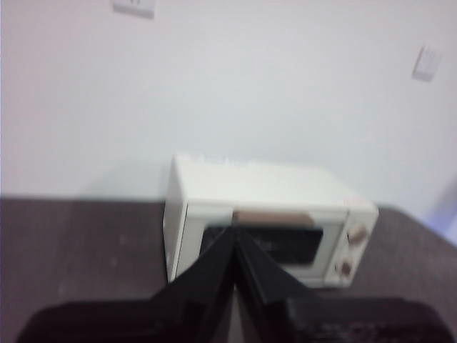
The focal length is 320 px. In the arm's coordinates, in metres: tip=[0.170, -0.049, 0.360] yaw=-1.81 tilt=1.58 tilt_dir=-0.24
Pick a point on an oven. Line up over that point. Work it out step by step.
Oven: pixel (268, 221)
Going straight down, the gripper lands: below the picture
Offset right in the picture ≈ 0.089 m
Offset up in the picture ≈ 0.361 m
Picture right, in the arm's axes = (cos(yaw), sin(yaw)) = (cos(-1.81), sin(-1.81)) = (-0.237, -0.972)
Picture up, in the arm's axes = (-sin(yaw), cos(yaw)) = (0.972, -0.237)
Move = offset right · picture right + offset up · picture up = 0.089 · (-0.237, -0.972) + 0.361 · (0.972, -0.237) = (0.330, -0.172) m
New position = tip + move = (0.170, -0.049) + (0.330, -0.172) = (0.500, -0.221) m
Length of the move = √(0.330² + (-0.172)²) = 0.372 m
Lined up to begin with (within 0.02 m)? 0.372 ≥ 0.02, so no
